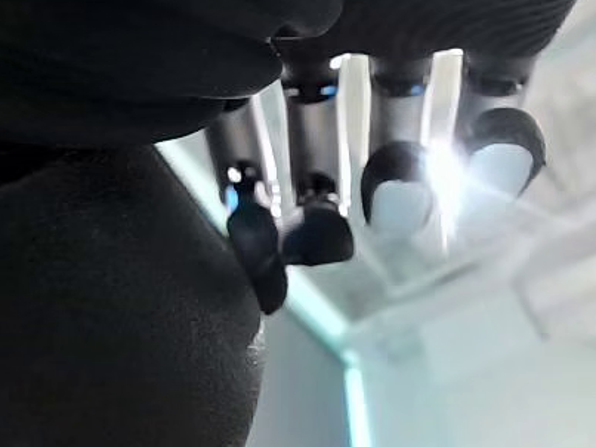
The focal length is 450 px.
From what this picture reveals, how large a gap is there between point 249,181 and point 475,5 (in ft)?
0.221

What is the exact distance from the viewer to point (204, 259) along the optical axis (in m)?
0.088

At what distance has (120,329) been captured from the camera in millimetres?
66

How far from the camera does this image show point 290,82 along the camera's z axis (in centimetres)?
11.0

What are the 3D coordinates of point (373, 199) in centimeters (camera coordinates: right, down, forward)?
(2.0, -0.6, 11.4)

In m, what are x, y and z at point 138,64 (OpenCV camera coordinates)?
(-0.020, -0.020, 0.057)

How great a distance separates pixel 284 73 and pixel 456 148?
0.146ft

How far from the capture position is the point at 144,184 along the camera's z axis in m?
0.075

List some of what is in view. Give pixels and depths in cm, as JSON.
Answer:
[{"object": "dark shell", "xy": [45, 363], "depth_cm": 5.7}]

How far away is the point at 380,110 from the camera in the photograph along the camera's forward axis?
115mm

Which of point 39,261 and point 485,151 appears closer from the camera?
point 39,261

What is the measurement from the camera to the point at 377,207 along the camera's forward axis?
114mm

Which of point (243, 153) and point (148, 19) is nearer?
point (148, 19)

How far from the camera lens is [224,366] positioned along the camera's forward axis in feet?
0.290

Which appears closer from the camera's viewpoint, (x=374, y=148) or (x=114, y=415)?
(x=114, y=415)

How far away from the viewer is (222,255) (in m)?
0.094

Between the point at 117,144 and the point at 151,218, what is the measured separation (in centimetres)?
1.4

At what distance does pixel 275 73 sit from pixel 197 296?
0.142 feet
